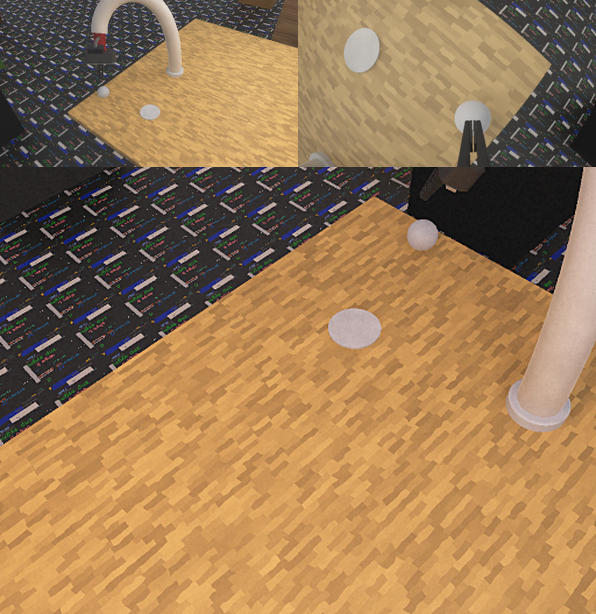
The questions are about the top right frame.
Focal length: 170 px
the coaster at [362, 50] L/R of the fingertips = left
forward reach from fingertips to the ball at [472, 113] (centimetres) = 5.6
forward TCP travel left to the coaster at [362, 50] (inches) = 5.3
